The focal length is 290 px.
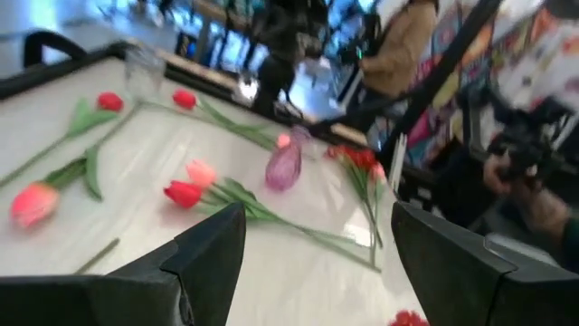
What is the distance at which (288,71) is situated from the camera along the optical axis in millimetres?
682

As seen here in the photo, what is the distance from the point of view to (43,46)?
0.533 meters

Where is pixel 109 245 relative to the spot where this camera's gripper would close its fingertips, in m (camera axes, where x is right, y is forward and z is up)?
(-0.202, 0.193, -0.064)

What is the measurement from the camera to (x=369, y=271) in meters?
0.450

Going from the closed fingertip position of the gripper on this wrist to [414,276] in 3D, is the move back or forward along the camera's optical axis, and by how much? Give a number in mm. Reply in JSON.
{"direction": "back", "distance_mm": 20}

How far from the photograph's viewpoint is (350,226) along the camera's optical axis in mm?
525

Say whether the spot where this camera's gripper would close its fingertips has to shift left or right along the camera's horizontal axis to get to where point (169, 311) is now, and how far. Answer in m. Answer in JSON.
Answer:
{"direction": "left", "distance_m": 0.033}

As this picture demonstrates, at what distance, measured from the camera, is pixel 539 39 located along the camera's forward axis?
2140 mm

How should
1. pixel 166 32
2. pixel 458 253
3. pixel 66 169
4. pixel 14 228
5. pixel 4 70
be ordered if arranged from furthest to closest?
pixel 166 32 → pixel 4 70 → pixel 66 169 → pixel 14 228 → pixel 458 253

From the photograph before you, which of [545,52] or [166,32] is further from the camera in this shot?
[166,32]

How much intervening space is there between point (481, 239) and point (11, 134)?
19.36 inches

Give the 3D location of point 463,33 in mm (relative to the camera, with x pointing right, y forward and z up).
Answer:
(383, 649, 297)

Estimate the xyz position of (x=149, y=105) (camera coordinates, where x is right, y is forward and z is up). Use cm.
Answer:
(-27.0, 55.1, 11.4)

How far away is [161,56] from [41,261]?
0.403m

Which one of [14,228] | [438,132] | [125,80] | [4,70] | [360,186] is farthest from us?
[438,132]

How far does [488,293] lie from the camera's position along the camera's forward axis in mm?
61

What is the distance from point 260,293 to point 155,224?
150 mm

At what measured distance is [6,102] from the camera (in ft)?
1.304

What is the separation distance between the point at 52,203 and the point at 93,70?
37.7 centimetres

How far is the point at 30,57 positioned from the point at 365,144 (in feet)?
2.525

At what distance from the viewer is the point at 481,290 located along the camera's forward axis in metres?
0.063

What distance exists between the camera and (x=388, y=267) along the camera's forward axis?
0.476m

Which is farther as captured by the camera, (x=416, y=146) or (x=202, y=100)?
(x=416, y=146)

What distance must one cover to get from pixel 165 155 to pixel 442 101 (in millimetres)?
2981

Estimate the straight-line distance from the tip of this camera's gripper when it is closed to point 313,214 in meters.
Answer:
0.402

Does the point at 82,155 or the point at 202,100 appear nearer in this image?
the point at 82,155

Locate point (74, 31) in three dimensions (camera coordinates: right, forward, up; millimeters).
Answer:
(-1899, 2525, 1173)
